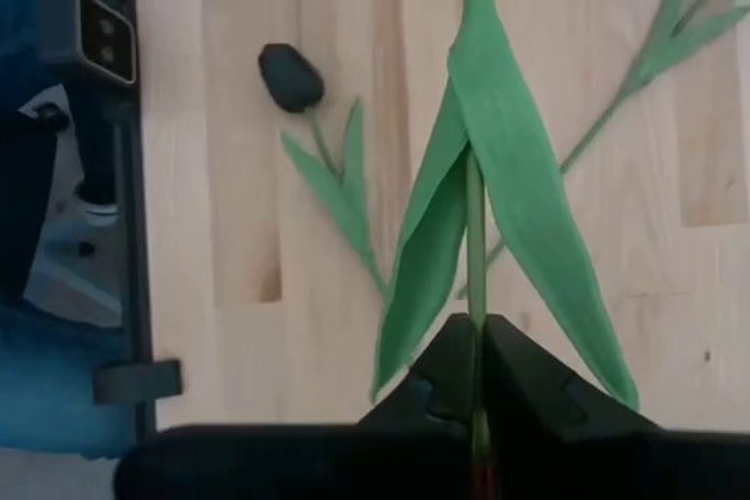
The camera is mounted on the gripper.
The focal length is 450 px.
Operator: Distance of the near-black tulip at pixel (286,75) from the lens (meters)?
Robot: The depth is 0.279 meters.
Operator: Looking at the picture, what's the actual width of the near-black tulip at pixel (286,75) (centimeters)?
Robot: 3.1 centimeters wide.
